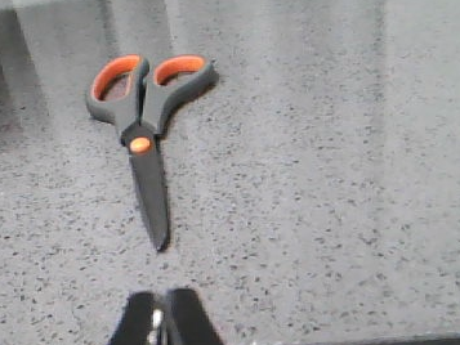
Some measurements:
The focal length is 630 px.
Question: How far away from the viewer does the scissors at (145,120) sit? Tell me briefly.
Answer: Estimated at 33.5 cm.

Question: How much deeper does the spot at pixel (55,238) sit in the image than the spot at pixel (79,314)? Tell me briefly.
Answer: The gap is 4.1 cm.

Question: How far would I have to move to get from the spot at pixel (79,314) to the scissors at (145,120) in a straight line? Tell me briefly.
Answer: ~13.8 cm

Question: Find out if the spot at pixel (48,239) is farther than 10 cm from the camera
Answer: yep

